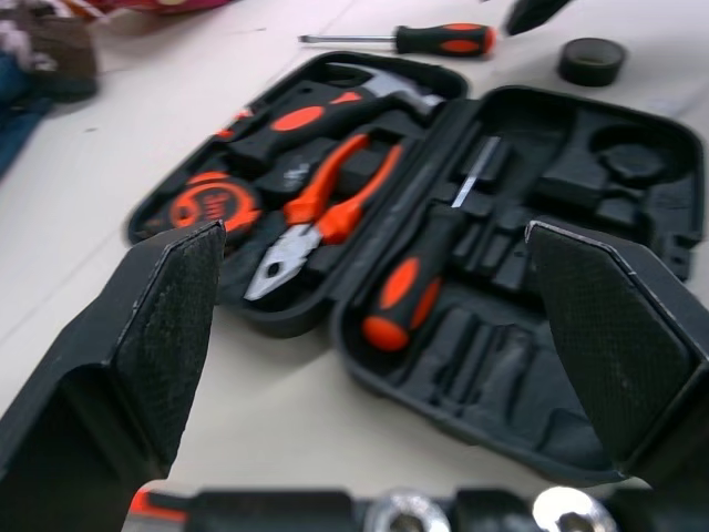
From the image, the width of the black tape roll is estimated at 4.8 centimeters.
